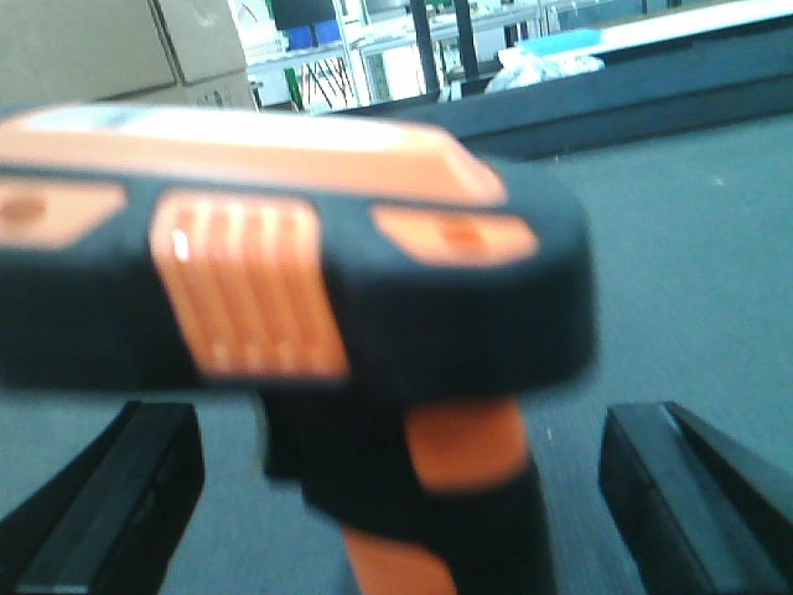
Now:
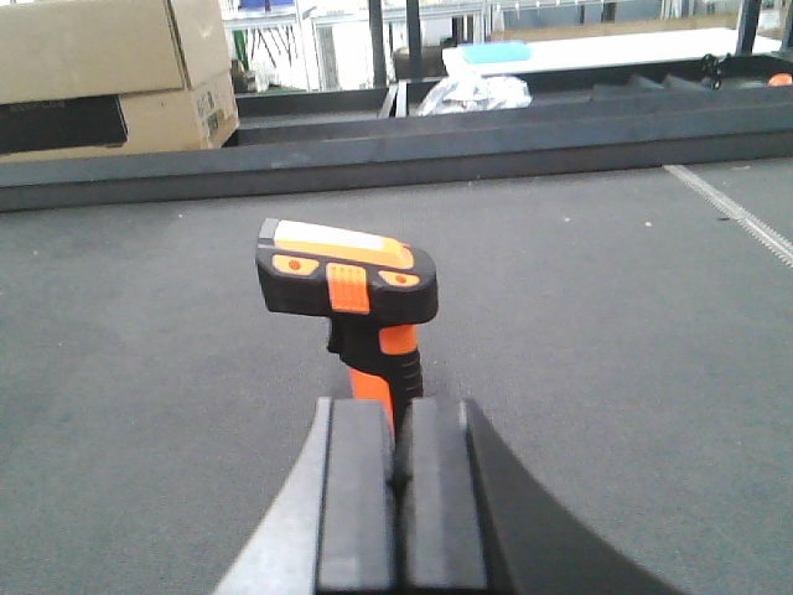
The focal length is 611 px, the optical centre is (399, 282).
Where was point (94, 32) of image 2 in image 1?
[62, 26]
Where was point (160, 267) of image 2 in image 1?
hidden
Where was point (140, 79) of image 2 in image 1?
[123, 78]
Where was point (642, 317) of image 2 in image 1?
out of view
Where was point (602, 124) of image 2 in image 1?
[744, 50]
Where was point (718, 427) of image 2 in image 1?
out of view
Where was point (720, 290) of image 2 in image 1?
out of view
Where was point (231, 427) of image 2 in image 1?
out of view
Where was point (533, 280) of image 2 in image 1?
[697, 273]
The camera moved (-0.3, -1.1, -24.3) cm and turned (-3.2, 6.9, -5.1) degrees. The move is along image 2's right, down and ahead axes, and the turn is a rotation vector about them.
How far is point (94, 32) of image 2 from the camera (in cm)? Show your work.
Same point in image 1: (62, 26)
Lens distortion: small
Without the rotation = (62, 26) rotated by (3.2, -6.9, 5.1) degrees = (-24, -73)
Disparity in x = -24 - 94 = -118 px
Pixels from centre = -24 - 399 = -423 px
Depth = (focal length * move right - pixels from centre * move ahead) / disparity = (611 * (-0.3) - (-423) * (-24.3)) / (-118) = (-183.3 - 10278.9) / (-118) = -10462.2 / (-118) = 88.7 cm
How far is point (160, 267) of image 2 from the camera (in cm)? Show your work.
Same point in image 1: hidden, so can't triangulate
Depth by eye ≈ 75.9 cm
